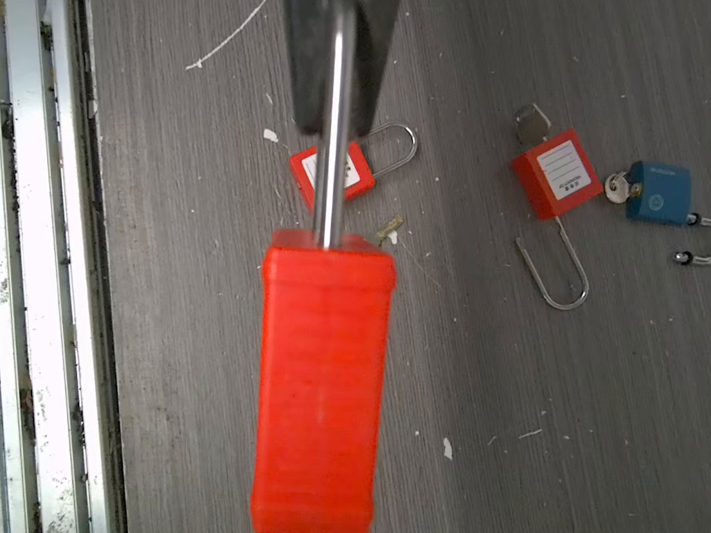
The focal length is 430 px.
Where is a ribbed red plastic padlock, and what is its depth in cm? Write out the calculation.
Location: (325, 288)
Edge pixels: (260, 382), (382, 390)
Apparent span = sqrt((382 - 260)^2 + (390 - 382)^2) = 122 px
Real span ≈ 1.9 cm
Distance from the camera = focal length * real span / apparent span = 430 * 1.9 / 122 = 6.7 cm
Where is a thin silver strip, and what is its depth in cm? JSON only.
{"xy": [42, 230], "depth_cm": 28.6}
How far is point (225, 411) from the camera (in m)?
0.281
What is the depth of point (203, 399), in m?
0.281
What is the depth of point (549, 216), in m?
0.290
